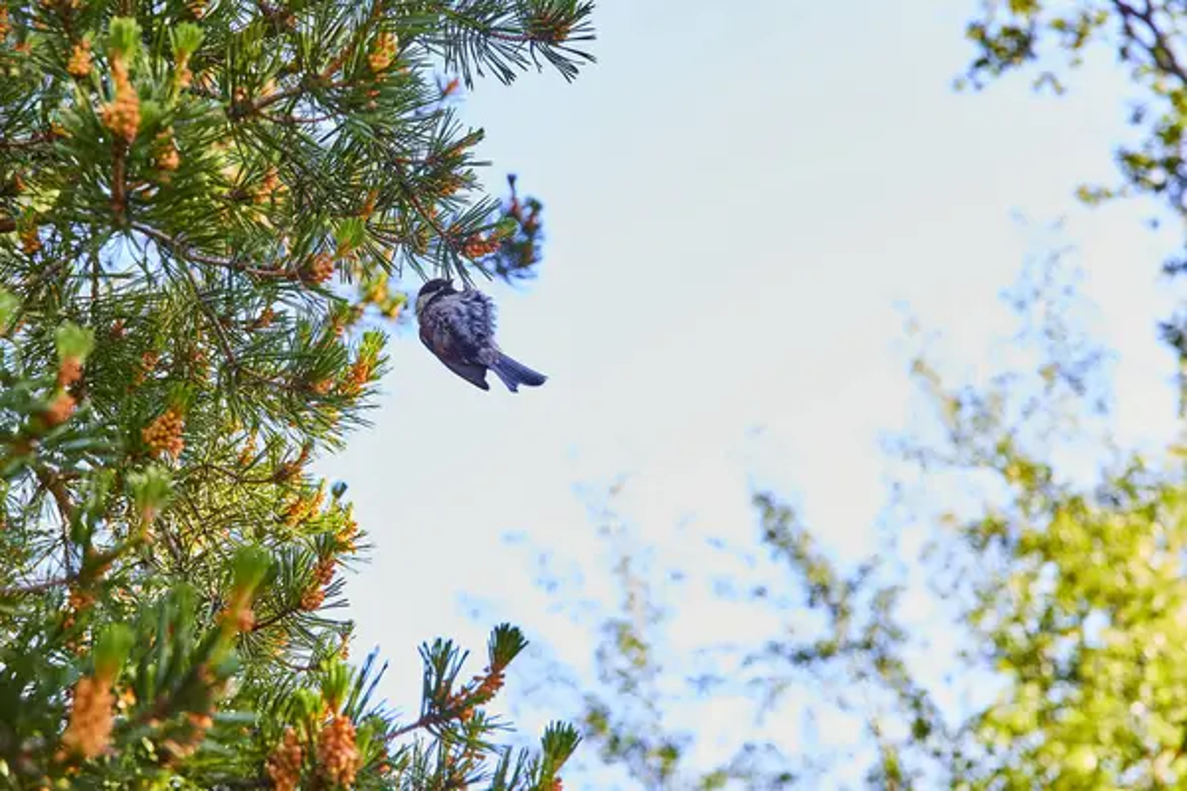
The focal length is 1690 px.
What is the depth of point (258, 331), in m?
1.319
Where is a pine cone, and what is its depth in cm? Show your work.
Position in the image: (90, 718)
Opposite edges: (84, 756), (95, 679)
Apparent size = sqrt((95 - 84)^2 + (756 - 679)^2) = 78 px
Physical size: about 3.8 cm
Depth = focal length * physical size / apparent size = 1690 * 3.8 / 78 = 82.3 cm
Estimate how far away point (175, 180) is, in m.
1.047
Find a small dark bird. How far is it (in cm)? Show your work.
Position in the image: (467, 335)
Opposite edges: (422, 287), (517, 390)
Apparent size = sqrt((517 - 422)^2 + (390 - 287)^2) = 140 px
Physical size: about 10.9 cm
Depth = focal length * physical size / apparent size = 1690 * 10.9 / 140 = 131.6 cm
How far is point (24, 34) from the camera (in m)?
1.153
